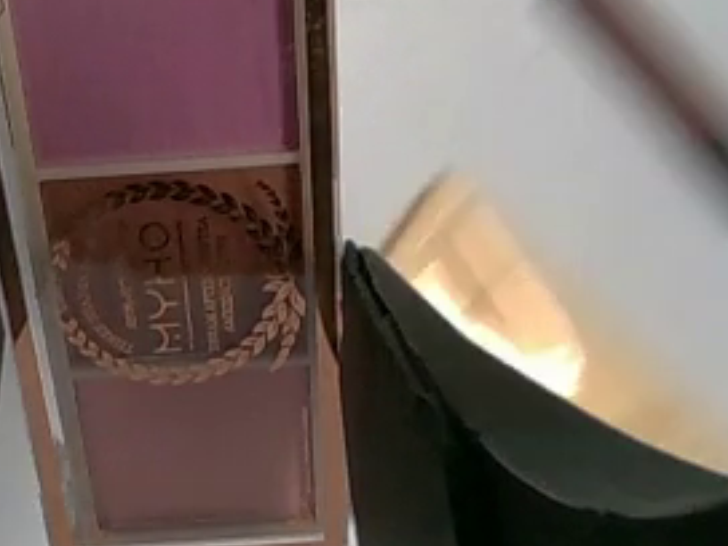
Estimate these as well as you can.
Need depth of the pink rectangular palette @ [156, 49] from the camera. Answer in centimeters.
Depth: 12.5 cm.
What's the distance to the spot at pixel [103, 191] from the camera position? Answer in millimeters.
It's about 135 mm away.
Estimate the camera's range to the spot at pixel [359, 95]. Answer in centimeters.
Its depth is about 27.5 cm.
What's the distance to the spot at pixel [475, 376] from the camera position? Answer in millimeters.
Somewhere near 100 mm.
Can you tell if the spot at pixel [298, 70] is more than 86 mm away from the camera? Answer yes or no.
Yes.
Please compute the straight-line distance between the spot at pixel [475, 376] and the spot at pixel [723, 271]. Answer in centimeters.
Straight line: 26.0 cm.
